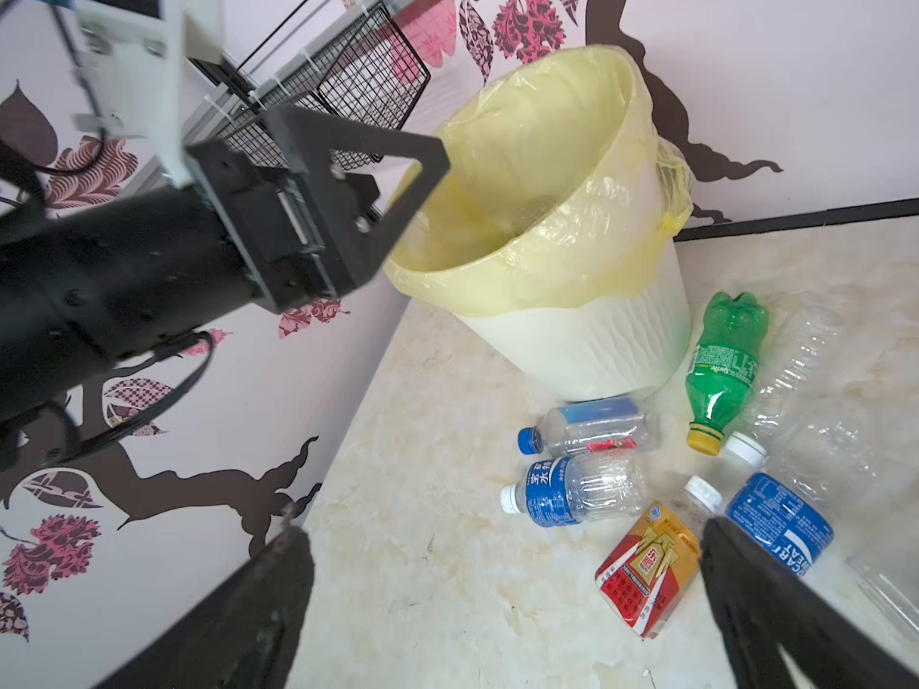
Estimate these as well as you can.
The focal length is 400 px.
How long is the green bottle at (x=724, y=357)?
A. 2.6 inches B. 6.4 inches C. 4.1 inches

B. 6.4 inches

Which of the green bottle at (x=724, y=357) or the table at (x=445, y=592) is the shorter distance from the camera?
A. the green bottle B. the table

A. the green bottle

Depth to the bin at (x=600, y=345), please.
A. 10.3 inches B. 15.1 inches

B. 15.1 inches

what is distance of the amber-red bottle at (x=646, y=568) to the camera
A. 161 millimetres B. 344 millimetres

B. 344 millimetres

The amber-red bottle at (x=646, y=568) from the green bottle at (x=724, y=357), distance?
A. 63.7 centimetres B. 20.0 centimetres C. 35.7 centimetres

B. 20.0 centimetres

